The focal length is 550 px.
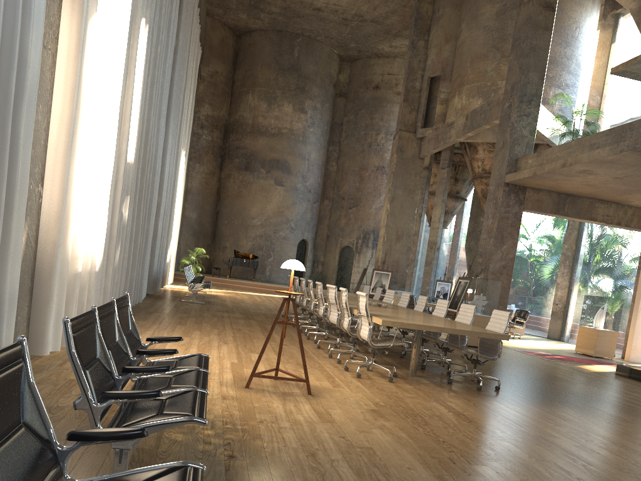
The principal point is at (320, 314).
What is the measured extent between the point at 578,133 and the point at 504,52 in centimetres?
486

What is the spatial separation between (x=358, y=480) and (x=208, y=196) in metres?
23.8

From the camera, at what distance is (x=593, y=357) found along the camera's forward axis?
45.7ft

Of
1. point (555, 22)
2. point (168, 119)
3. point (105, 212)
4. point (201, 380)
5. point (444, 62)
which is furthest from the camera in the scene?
point (444, 62)

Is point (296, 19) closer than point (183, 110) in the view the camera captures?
No

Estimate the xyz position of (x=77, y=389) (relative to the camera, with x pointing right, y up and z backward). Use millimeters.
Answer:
(-1959, -598, -4432)

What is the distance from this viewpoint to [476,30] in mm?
16611

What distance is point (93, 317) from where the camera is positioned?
9.92ft

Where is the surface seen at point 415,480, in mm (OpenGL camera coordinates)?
(595, -1032, -3426)

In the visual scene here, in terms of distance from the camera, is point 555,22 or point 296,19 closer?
point 555,22

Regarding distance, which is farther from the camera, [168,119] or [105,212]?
[168,119]

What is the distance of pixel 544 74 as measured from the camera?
12.8m

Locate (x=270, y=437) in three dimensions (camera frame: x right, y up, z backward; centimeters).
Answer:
(-35, -86, -388)

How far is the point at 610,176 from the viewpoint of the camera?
35.8 ft

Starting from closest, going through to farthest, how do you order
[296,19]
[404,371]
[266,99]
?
[404,371] < [296,19] < [266,99]

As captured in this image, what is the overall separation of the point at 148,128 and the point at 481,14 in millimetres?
11969

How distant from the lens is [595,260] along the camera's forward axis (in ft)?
115

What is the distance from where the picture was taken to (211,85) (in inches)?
973

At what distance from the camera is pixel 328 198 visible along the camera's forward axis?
2762 cm

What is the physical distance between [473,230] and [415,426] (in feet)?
56.1

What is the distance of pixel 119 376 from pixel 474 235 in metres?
18.8

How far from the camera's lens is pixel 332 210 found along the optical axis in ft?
90.6

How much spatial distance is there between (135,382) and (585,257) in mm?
38067
